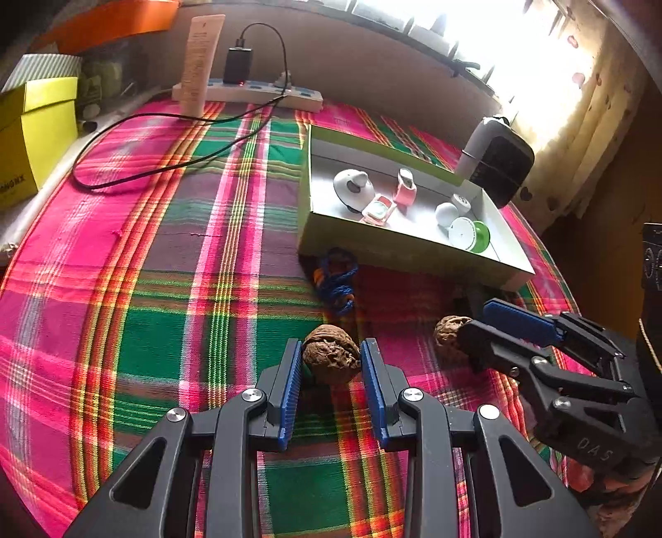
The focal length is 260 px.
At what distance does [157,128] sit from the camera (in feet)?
0.688

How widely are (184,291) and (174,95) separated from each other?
1.233ft

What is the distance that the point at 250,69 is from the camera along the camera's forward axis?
376 millimetres

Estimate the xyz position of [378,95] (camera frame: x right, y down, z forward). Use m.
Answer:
(0.110, -0.431, 0.470)

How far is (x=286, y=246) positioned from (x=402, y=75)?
0.562 m

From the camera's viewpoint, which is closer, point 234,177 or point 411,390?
point 411,390

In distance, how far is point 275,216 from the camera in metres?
0.179

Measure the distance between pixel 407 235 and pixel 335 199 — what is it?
84 mm

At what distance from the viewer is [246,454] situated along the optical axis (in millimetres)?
53

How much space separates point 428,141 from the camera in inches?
18.59

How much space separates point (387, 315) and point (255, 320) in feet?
0.265

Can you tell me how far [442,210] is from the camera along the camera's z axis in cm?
23.1

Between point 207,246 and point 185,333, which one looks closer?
point 185,333

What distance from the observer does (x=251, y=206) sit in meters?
0.177

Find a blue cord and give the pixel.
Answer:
(337,282)

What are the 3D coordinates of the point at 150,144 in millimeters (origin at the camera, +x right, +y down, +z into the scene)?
(-189, -144, 189)

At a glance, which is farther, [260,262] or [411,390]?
[260,262]

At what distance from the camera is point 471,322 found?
0.376 ft
